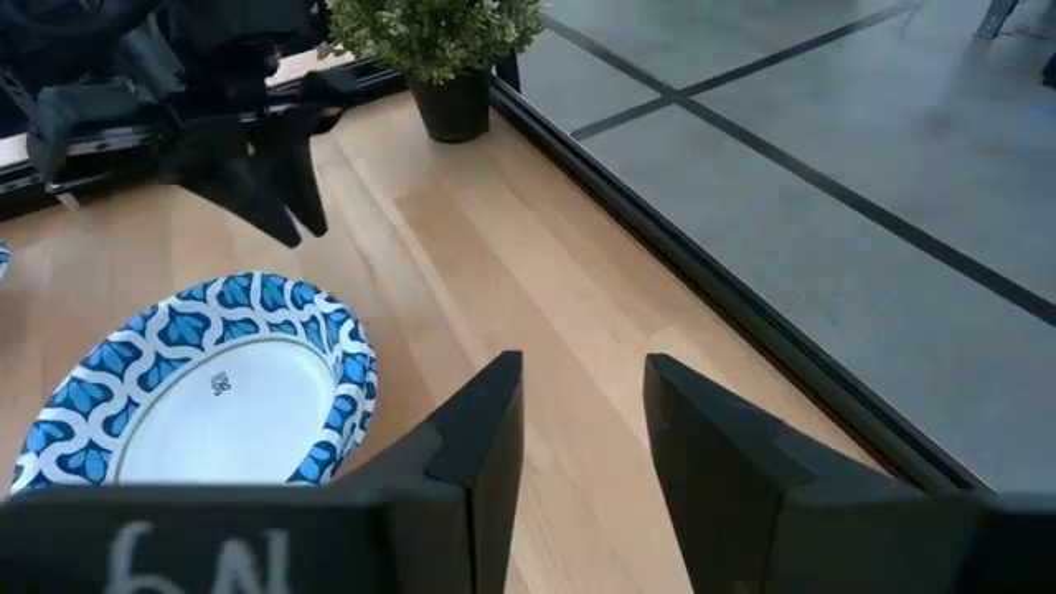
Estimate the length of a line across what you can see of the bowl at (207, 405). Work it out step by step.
Actual span ~ 18.3 cm
Opposite edges: (58, 385), (374, 375)
Apparent span = sqrt((374 - 58)**2 + (385 - 375)**2) = 316 px
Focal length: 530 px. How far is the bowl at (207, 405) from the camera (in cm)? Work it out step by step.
Distance from the camera = focal length * actual span / apparent span = 530 * 18.3 / 316 = 30.7 cm
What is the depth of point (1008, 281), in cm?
147.2
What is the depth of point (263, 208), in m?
0.31
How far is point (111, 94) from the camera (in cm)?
24.2
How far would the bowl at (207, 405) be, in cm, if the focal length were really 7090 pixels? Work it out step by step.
Distance from the camera = focal length * actual span / apparent span = 7090 * 18.3 / 316 = 410.6 cm
